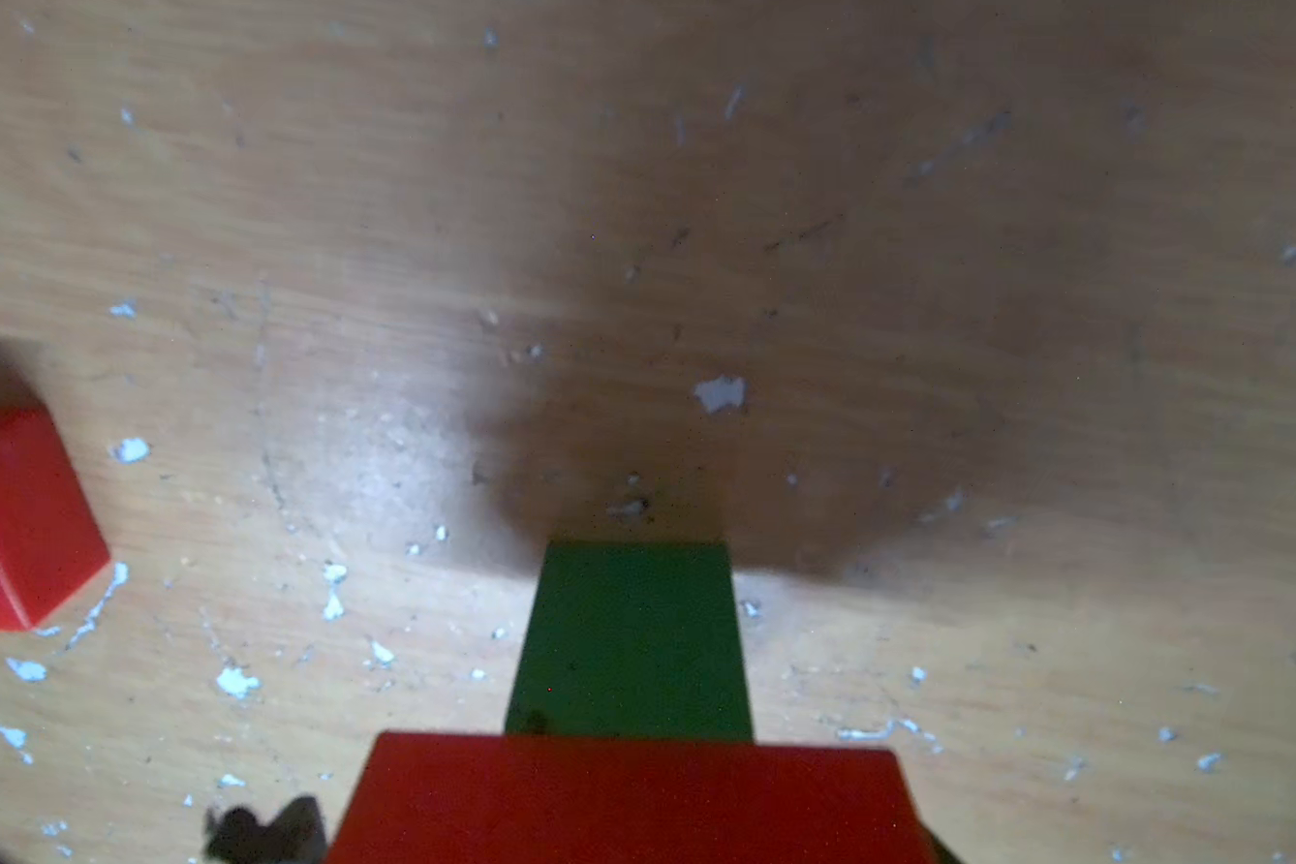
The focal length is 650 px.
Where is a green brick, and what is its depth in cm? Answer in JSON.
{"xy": [630, 665], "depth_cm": 9.1}
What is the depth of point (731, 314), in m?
0.094
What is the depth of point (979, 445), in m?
0.098
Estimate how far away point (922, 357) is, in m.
0.093
